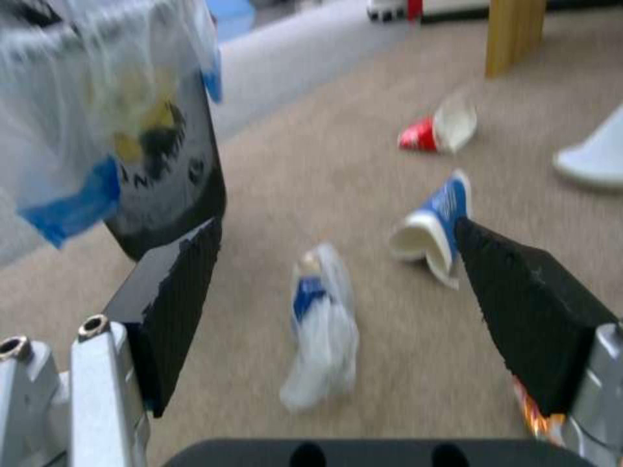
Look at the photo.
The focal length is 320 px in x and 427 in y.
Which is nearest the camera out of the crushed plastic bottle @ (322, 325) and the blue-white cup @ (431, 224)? The crushed plastic bottle is closer.
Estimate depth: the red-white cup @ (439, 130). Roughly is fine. The red-white cup @ (439, 130) sits about 597mm away.
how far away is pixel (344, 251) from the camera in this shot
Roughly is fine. Estimated at 457mm.
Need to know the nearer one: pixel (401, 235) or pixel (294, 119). Pixel (401, 235) is closest.
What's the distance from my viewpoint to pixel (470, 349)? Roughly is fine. Roughly 307mm.
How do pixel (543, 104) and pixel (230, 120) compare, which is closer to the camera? Pixel (543, 104), by the look of it.
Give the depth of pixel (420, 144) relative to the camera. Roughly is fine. Looks like 619mm.
